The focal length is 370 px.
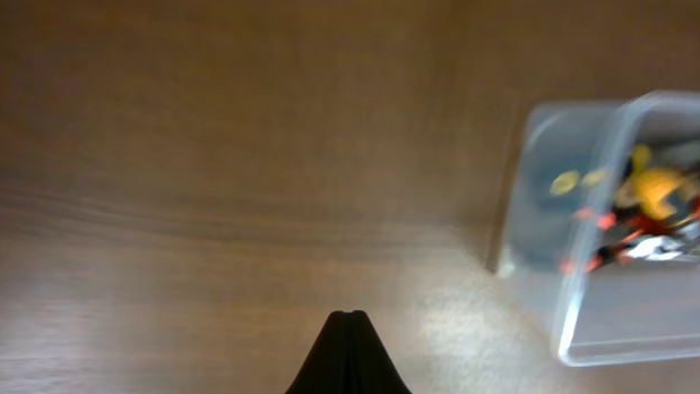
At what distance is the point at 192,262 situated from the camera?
282 millimetres

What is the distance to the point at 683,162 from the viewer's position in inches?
13.48

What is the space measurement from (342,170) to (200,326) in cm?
17.2

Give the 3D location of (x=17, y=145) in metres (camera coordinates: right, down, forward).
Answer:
(-0.216, -0.033, 0.238)

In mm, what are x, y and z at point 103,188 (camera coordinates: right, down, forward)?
(-172, -6, 255)

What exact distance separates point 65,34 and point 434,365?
15.53 inches

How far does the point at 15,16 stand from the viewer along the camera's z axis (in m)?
0.219

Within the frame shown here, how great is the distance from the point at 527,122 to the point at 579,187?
7.2 cm

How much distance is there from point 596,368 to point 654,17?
35.7 cm

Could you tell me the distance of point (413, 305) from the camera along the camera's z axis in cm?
33.3

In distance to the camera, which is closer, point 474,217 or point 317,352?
point 317,352

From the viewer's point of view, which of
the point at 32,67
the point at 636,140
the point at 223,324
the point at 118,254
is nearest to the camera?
the point at 32,67

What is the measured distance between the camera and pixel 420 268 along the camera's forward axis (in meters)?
0.323

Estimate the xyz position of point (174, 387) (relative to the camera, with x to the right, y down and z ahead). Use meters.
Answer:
(-0.150, 0.163, 0.311)

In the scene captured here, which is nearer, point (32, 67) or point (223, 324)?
point (32, 67)

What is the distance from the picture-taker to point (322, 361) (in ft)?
0.217

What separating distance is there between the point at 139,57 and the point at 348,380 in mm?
248

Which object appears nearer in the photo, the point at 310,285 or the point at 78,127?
the point at 78,127

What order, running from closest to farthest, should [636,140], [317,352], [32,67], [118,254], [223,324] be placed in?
1. [317,352]
2. [32,67]
3. [118,254]
4. [223,324]
5. [636,140]

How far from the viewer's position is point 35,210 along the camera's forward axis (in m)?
0.251

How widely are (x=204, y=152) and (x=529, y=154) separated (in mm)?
261

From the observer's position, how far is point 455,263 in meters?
0.328

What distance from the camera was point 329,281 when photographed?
0.309m
